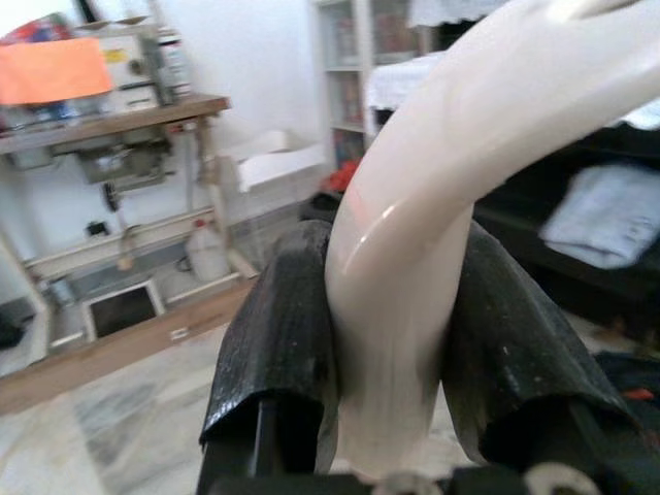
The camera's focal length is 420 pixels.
Query: If I'm looking through this camera, how far away is pixel (165, 447)?
Result: ~1.012 metres
Query: If I'm looking through this camera, how far away is pixel (156, 479)?
Result: ~0.943 metres
Query: If I'm looking through this camera, how far away is pixel (61, 466)?
Result: ~1.003 metres
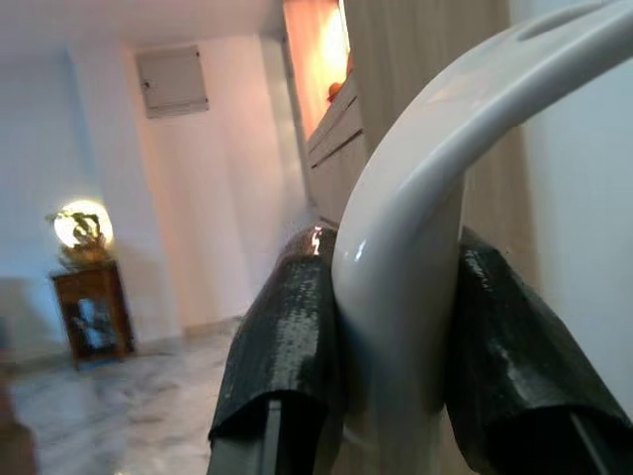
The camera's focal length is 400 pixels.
Query: If I'm looking through this camera, how far away is pixel (353, 285)?
Result: ~0.062 metres
Query: If I'm looking through this camera, how far away is pixel (586, 59)?
Result: ~0.064 metres
Query: If I'm looking through this camera, how far away is pixel (414, 382)?
Result: ~0.068 metres
